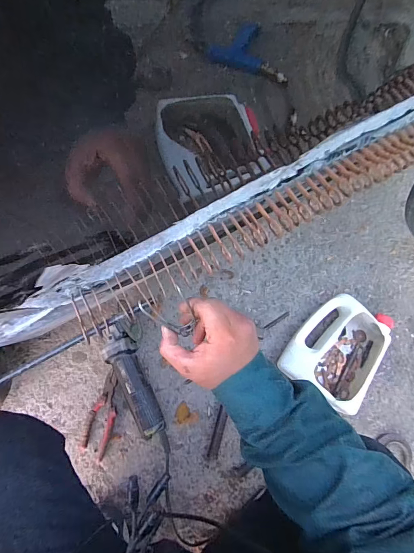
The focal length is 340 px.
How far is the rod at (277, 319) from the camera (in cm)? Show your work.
Edge pixels: (263, 329), (289, 312)
Physical size across the line of sight: about 7.3 cm
Apparent size = sqrt((289 - 263)^2 + (329 - 312)^2) = 31 px
Depth = focal length * physical size / apparent size = 340 * 7.3 / 31 = 80.1 cm
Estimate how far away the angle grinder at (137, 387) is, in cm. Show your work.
Edge pixels: (109, 327), (159, 431)
Physical size across the line of sight: about 24.9 cm
Apparent size = sqrt((159 - 109)^2 + (431 - 327)^2) = 115 px
Depth = focal length * physical size / apparent size = 340 * 24.9 / 115 = 73.6 cm
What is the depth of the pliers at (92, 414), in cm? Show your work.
Edge pixels: (115, 375), (97, 458)
Physical size across the line of sight: about 18.3 cm
Apparent size = sqrt((115 - 97)^2 + (458 - 375)^2) = 85 px
Depth = focal length * physical size / apparent size = 340 * 18.3 / 85 = 73.2 cm
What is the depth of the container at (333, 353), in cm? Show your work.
Edge pixels: (387, 316), (334, 410)
Physical size across the line of sight: about 23.7 cm
Apparent size = sqrt((387 - 334)^2 + (410 - 316)^2) = 108 px
Depth = focal length * physical size / apparent size = 340 * 23.7 / 108 = 74.6 cm
